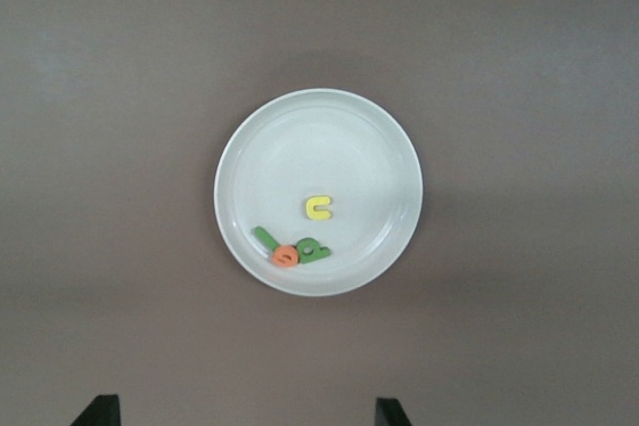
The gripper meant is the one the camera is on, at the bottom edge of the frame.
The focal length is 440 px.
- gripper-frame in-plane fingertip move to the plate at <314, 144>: 4.6 cm right; 12.9 cm up
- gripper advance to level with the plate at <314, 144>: 27.8 cm
